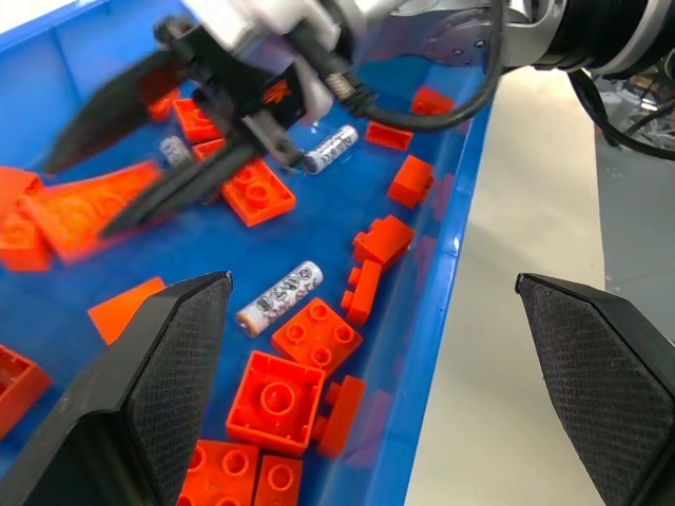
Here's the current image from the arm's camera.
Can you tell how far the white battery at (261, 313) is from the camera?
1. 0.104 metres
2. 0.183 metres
2.
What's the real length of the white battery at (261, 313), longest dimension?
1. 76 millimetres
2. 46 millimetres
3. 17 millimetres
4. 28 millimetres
2.
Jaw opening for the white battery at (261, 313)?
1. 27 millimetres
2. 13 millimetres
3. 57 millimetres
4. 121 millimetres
2.
